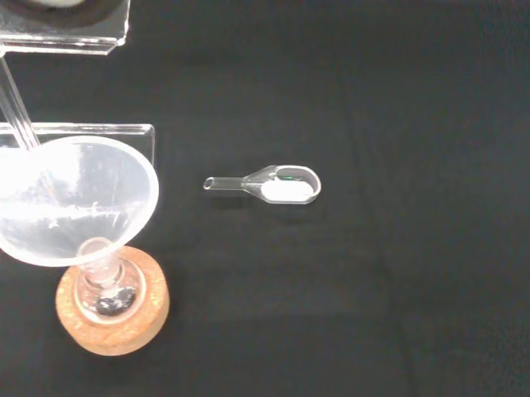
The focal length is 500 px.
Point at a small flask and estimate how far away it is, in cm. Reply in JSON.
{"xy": [103, 286], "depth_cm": 36.6}
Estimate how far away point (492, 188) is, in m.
0.506
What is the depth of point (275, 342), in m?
0.407
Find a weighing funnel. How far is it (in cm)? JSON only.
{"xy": [273, 183], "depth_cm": 48.3}
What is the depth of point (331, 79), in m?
0.568
